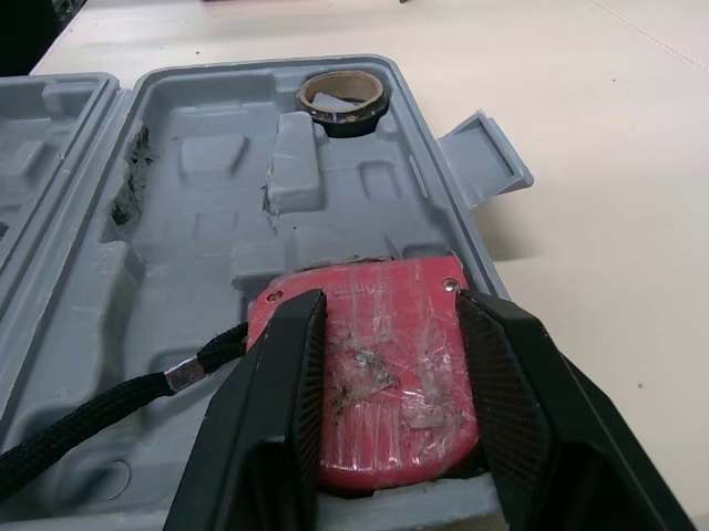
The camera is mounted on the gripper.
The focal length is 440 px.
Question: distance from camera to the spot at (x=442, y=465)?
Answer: About 8.3 centimeters

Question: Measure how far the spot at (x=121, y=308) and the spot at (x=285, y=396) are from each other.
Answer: About 8.1 centimeters

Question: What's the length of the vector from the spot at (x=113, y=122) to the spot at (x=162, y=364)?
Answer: About 12.1 centimeters

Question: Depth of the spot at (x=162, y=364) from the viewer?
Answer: About 11.4 centimeters

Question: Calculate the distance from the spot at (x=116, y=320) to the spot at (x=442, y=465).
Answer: About 9.3 centimeters

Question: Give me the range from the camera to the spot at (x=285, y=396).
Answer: About 6.4 centimeters

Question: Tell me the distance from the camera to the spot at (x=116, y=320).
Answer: About 11.9 centimeters

